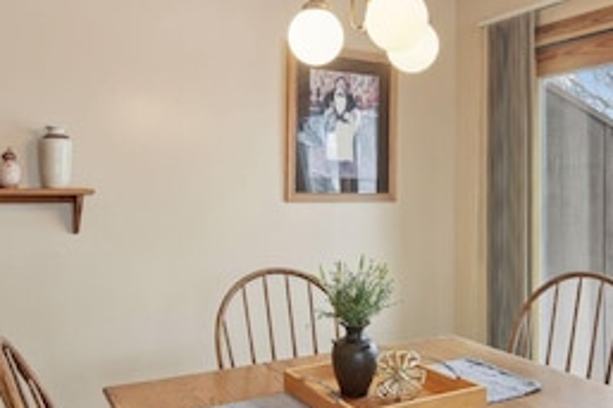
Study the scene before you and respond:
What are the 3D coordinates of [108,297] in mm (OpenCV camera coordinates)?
(-801, 379, 2715)

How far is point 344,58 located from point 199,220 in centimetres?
108

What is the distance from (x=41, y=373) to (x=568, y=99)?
2.61m

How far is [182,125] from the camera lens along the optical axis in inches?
112

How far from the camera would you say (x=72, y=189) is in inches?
98.9

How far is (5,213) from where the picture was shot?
254 centimetres

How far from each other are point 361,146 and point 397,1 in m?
1.84

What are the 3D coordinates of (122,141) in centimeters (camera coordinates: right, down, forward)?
(-75, -26, 272)

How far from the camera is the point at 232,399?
5.69 feet

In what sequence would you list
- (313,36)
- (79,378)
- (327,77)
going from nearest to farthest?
(313,36), (79,378), (327,77)

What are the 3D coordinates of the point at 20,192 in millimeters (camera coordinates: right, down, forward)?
(-1036, -47, 2431)

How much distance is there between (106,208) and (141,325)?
51 cm

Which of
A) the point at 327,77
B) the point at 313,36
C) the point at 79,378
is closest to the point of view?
the point at 313,36

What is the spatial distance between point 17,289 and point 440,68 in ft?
7.74

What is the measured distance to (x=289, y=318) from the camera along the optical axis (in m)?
2.79

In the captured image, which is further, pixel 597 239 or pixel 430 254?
pixel 430 254

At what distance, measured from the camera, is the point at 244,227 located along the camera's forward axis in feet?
9.78

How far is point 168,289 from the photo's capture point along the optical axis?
2.83 metres

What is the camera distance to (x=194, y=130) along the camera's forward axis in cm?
286

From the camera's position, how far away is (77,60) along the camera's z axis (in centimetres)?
263

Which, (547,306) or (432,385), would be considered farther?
(547,306)

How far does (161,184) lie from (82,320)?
2.08 feet

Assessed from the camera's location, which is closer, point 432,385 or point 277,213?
point 432,385
